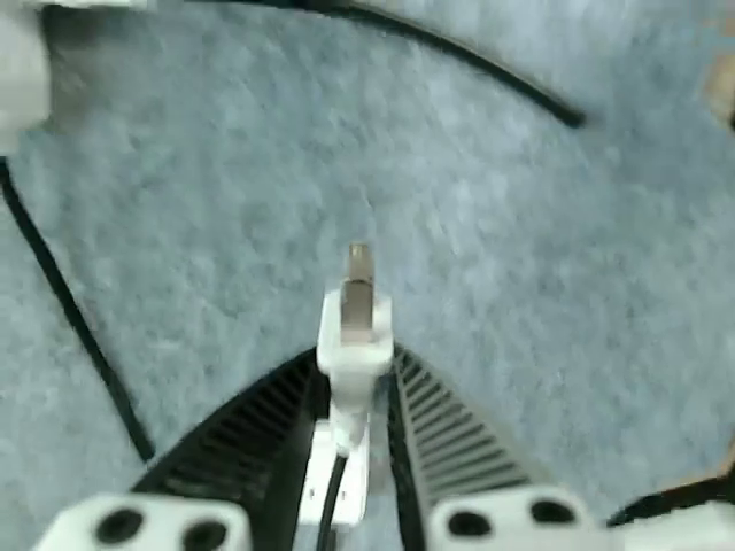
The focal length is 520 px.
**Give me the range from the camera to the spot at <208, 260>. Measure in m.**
0.180 m

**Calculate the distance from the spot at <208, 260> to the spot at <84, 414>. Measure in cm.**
8.9 cm

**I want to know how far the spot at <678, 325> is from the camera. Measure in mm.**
181 mm

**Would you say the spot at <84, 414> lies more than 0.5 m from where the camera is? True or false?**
False

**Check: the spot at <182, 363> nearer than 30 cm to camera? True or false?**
True

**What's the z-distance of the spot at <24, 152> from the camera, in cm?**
16.8 cm

